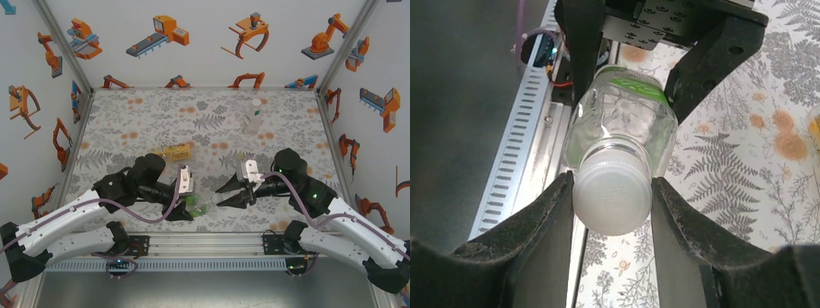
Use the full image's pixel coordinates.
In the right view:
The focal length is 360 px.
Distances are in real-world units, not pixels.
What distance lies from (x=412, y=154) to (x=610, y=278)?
11.62 inches

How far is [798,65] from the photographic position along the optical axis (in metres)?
0.570

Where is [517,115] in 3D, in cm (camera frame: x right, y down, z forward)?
(-13.4, -5.4, 50.1)

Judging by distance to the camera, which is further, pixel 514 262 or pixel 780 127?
pixel 780 127

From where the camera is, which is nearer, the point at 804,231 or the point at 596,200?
the point at 596,200

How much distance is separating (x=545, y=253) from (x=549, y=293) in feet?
0.041

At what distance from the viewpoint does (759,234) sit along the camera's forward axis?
0.436 meters

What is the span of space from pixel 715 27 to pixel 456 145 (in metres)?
0.383

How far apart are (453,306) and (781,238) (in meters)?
0.452

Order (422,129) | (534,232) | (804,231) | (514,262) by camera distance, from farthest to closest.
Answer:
(422,129) > (804,231) > (534,232) > (514,262)

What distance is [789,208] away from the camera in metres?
0.454

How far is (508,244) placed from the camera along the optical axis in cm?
8.0

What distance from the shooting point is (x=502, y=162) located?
1.528 ft

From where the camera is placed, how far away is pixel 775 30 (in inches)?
23.85

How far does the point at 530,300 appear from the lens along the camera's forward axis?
75 millimetres

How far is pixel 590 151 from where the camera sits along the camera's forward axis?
15.1 centimetres

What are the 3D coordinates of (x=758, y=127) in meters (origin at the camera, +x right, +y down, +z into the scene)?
(0.203, -0.038, 0.510)
